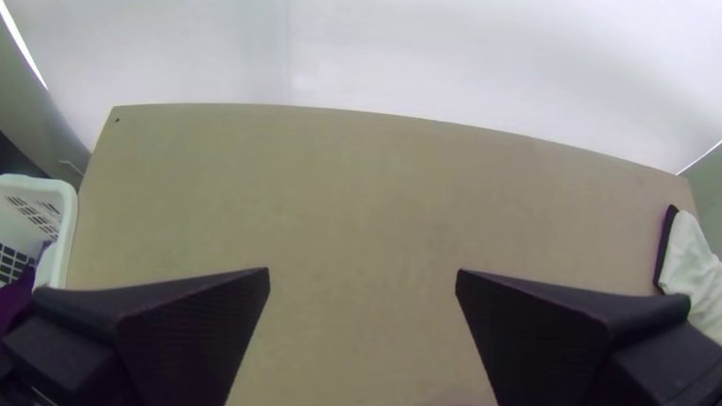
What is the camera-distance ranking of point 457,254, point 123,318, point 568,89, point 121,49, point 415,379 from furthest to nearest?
1. point 568,89
2. point 121,49
3. point 457,254
4. point 415,379
5. point 123,318

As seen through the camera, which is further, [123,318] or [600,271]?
[600,271]

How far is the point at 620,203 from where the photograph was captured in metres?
0.395

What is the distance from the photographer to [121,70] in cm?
41.3

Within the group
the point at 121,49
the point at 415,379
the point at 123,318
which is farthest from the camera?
the point at 121,49

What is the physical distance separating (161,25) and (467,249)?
0.524 m

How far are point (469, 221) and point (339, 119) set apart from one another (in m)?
0.196

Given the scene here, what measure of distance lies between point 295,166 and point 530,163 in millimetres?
312

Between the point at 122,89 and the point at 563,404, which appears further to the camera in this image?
the point at 122,89

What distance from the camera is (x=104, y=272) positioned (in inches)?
10.27

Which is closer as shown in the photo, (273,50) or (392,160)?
(392,160)

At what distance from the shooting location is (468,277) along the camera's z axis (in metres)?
0.097

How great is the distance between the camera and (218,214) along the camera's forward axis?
0.309 meters

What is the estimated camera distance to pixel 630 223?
1.258 ft

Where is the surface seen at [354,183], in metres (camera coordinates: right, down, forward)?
(-0.007, -0.021, 0.344)

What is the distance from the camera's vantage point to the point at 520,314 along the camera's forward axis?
6.8 cm

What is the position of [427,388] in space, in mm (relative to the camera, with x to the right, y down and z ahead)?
(65, 182, 267)

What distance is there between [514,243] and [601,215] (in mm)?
191

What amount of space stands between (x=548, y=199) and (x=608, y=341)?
15.52 inches

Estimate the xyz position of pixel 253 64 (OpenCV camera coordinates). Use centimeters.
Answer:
(-16.6, -21.5, 43.7)

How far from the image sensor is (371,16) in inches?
14.46

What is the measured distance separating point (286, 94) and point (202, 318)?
48.6 cm

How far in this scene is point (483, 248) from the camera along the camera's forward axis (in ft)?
1.092
